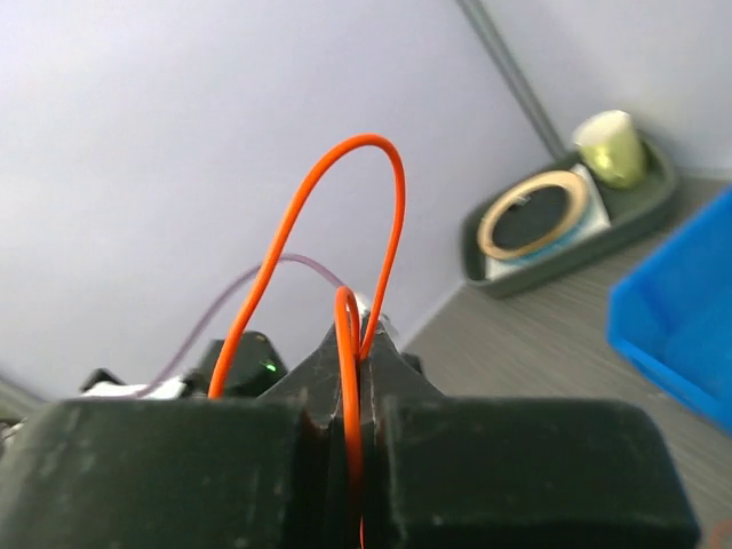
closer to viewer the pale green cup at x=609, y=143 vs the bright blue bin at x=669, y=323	bright blue bin
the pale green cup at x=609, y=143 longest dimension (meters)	0.135
